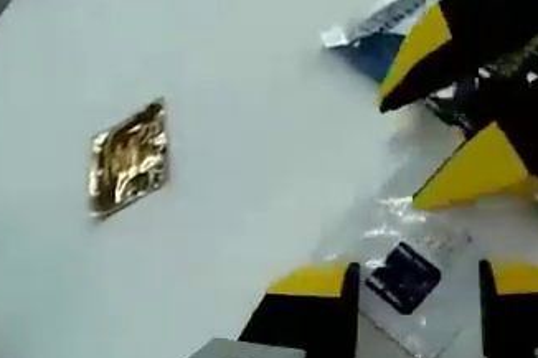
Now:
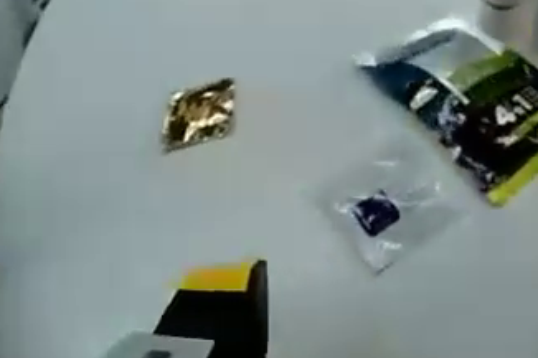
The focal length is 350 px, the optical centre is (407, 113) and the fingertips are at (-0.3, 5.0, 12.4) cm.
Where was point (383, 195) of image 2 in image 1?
[408, 250]
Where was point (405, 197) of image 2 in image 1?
[436, 250]
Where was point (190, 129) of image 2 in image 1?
[120, 184]
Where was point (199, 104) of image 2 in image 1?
[126, 146]
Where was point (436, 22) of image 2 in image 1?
out of view
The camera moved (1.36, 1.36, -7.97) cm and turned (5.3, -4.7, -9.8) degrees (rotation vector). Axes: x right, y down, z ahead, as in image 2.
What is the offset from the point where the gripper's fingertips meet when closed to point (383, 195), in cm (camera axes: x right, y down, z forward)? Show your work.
Same point in image 1: (408, 250)
Lens distortion: small
Corrected for the turn = (408, 250) rotated by (-5.3, 4.7, 9.8) degrees = (410, 289)
Parallax in y = 289 - 195 = 94 px
Pixels from centre = 289 - 113 = 176 px
Depth = (focal length * move down - pixels from centre * move ahead) / parallax = (350 * 1.36 - 176 * (-7.97)) / 94 = (476 - (-1402.72)) / 94 = 1878.72 / 94 = 20.0 cm
Right of the camera = (x - centre x) * depth / focal length = (383 - 407) * 20.0 / 350 = -1.4 cm
Down from the camera = (y - centre y) * depth / focal length = (195 - 113) * 20.0 / 350 = 4.7 cm
From the fingertips = (right, down, depth) - fingertips = (-1.4, 4.7, 20.0) - (-0.3, 5.0, 12.4) = (-1.1, -0.3, 7.6) cm
Between the fingers? no
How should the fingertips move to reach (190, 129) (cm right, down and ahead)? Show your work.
Same point in image 1: (120, 184)
Lens distortion: too large to triangulate
Depth by eye ~ 23.6 cm
Right of the camera ~ -17.1 cm
Down from the camera ~ 1.3 cm
From the fingertips = (right, down, depth) - fingertips = (-17.1, 1.3, 23.6) - (-0.3, 5.0, 12.4) = (-16.8, -3.7, 11.2) cm
Between the fingers? no
